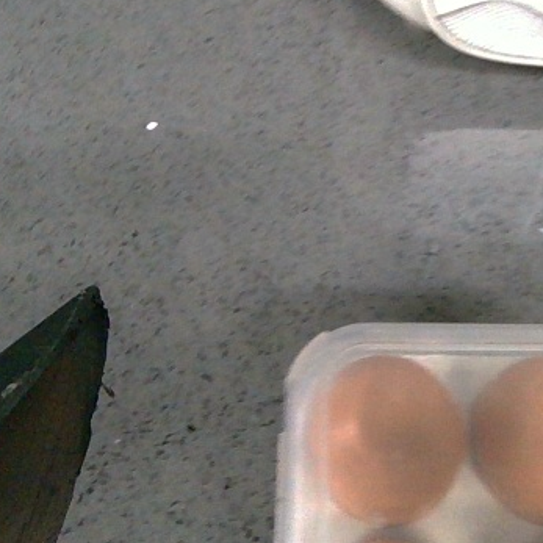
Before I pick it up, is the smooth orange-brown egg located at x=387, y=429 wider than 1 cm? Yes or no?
Yes
